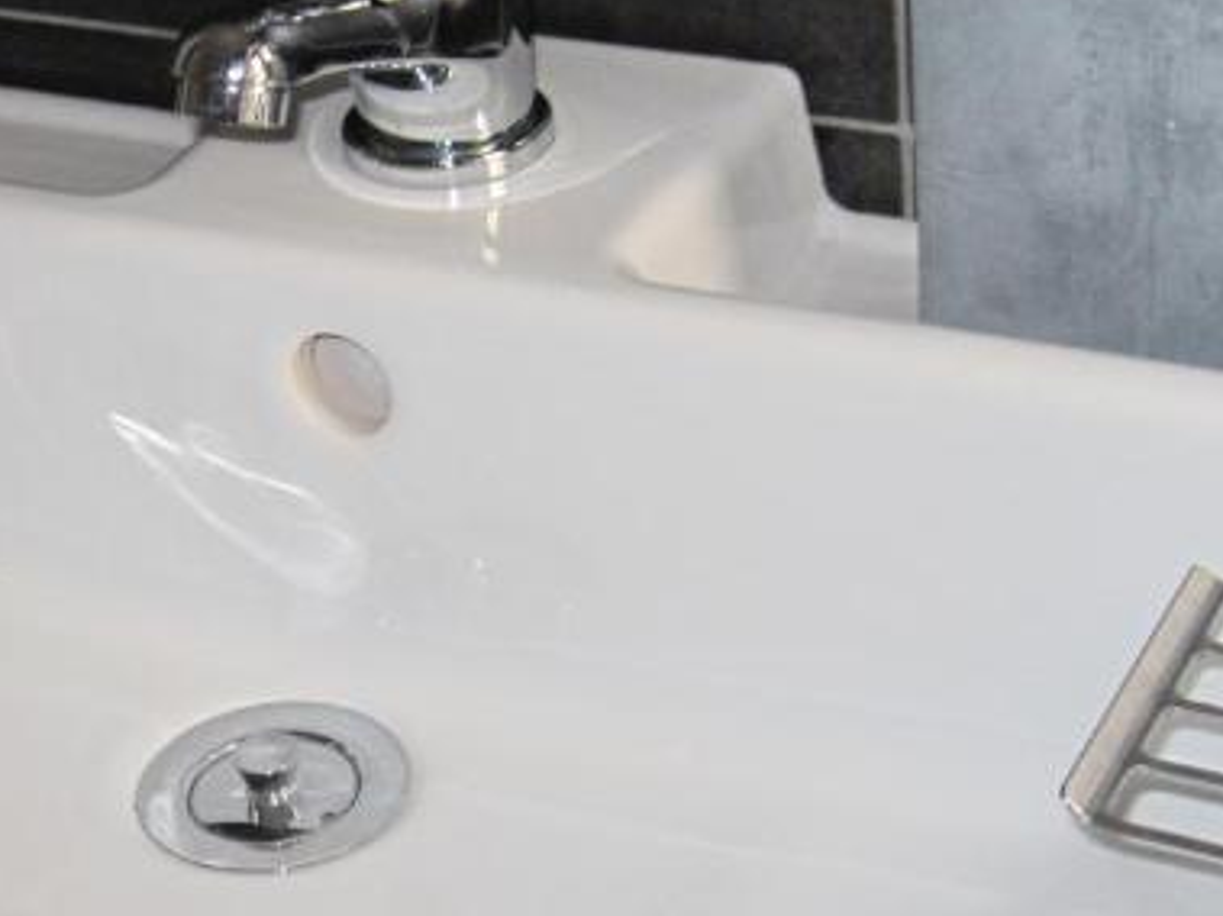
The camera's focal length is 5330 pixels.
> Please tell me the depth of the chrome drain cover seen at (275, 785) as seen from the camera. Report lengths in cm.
121.3
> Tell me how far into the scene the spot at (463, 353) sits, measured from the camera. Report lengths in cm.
120.9
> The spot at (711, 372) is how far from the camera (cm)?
117.8
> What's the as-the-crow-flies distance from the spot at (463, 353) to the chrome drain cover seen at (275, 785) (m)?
0.107
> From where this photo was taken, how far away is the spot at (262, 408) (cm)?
125.4
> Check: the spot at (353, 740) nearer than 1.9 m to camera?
Yes.
